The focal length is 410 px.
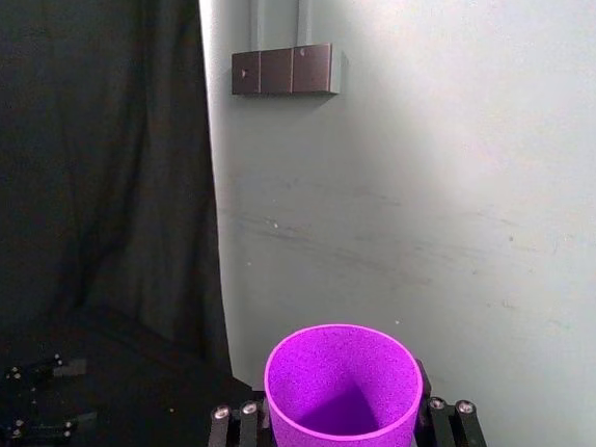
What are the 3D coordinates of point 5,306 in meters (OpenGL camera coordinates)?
(-0.559, -0.158, -0.793)

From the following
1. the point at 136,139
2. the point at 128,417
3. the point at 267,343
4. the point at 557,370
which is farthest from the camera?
the point at 267,343

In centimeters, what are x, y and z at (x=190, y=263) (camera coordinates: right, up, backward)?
(-25.5, -9.5, -98.1)

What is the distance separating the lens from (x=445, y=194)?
697 mm

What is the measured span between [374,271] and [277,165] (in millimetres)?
317

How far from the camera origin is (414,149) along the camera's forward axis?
0.718 metres

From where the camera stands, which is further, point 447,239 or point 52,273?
point 52,273

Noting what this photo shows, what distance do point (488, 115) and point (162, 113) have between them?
2.185ft

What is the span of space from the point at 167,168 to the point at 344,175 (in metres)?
0.409

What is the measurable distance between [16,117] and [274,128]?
48.5 cm

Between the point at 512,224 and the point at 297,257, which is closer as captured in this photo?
the point at 512,224

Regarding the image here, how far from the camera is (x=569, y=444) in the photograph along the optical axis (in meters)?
0.639

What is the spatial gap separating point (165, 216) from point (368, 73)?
55.0cm

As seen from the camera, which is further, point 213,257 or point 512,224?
point 213,257

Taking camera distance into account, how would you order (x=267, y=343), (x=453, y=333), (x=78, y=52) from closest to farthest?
1. (x=453, y=333)
2. (x=78, y=52)
3. (x=267, y=343)

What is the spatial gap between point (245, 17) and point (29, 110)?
473 mm

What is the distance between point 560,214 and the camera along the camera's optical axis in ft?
1.955

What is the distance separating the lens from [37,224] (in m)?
0.806

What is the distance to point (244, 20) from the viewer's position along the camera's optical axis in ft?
2.972

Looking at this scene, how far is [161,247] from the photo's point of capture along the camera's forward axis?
0.968 m

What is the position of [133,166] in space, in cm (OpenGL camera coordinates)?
(-36.7, 12.6, -92.2)

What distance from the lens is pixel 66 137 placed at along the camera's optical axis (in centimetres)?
81.3

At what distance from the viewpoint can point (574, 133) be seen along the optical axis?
0.569 m
